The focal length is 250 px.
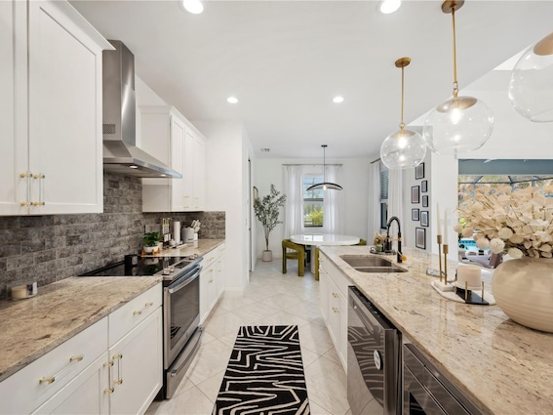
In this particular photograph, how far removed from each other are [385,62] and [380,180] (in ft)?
14.8

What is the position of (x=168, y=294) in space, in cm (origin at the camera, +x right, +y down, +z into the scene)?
(-77, 62, 181)

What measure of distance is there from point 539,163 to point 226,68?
6386 mm

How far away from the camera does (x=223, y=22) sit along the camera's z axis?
1788 millimetres

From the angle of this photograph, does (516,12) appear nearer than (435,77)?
Yes

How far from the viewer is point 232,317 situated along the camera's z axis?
10.5ft

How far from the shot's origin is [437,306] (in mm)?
1191

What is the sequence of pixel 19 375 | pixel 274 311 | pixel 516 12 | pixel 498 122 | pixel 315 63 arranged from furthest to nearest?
pixel 498 122, pixel 274 311, pixel 315 63, pixel 516 12, pixel 19 375

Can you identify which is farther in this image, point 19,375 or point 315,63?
point 315,63

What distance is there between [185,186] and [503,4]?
3.19 meters

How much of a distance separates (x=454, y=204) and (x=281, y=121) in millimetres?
3130

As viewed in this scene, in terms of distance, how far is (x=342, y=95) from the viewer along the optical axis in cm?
295

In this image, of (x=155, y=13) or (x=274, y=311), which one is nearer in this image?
(x=155, y=13)

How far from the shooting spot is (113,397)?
1298 millimetres

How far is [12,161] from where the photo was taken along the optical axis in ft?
3.41

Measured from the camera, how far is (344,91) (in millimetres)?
2845

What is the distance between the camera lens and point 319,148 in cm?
578

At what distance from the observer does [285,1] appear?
159 cm

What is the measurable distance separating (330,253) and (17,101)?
240cm

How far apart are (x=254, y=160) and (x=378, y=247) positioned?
4.78m

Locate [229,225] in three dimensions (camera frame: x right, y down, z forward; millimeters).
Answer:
(-717, 271, 3901)

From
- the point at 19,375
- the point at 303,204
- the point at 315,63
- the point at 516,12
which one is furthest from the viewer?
the point at 303,204

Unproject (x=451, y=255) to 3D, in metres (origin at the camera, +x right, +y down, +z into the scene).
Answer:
(2.80, 0.76, 3.98)
